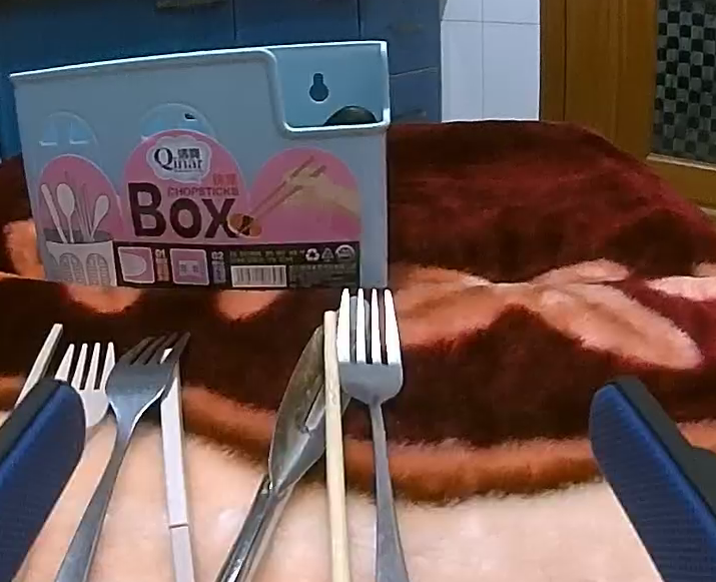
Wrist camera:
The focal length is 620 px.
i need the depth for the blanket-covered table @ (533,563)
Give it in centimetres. 14.3 cm.
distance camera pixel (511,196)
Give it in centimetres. 38.4 cm.
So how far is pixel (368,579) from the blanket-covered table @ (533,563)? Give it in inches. 1.6 in.
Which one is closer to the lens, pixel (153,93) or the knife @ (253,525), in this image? The knife @ (253,525).
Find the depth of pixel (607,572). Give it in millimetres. 137 mm.
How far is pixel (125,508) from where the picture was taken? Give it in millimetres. 162 mm.
